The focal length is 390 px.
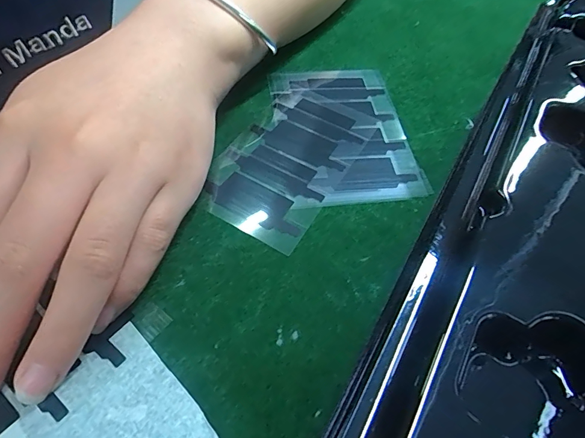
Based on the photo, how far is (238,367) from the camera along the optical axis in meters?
0.131

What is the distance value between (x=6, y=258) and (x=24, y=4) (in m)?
0.130

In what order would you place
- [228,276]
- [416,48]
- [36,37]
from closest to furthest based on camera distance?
[228,276] → [36,37] → [416,48]

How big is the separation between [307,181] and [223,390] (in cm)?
9.4

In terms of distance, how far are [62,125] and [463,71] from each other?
0.212 metres

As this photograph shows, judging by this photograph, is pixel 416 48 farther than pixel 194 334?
Yes

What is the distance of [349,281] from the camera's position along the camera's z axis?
0.496 feet

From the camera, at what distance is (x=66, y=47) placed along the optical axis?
193 mm

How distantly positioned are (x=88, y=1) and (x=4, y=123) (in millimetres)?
98

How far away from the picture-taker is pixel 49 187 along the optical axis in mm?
121

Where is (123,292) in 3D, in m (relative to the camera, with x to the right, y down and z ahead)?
(-0.058, 0.025, 0.133)

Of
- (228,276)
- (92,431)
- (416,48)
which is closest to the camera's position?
(92,431)

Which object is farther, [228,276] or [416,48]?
[416,48]

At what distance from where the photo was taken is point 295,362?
13.4cm

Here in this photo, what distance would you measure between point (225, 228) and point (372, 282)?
0.207 feet

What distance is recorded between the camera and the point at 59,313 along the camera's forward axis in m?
0.118

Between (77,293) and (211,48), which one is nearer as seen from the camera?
(77,293)

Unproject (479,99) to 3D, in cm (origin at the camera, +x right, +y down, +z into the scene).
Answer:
(10.4, -6.7, 21.8)

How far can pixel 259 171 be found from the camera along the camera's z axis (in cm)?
18.1

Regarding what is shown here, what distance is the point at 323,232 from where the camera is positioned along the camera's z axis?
163 millimetres

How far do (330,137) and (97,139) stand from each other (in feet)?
0.356

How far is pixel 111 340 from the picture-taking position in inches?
5.25

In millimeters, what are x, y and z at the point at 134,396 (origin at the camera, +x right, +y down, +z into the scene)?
(-50, 57, 125)
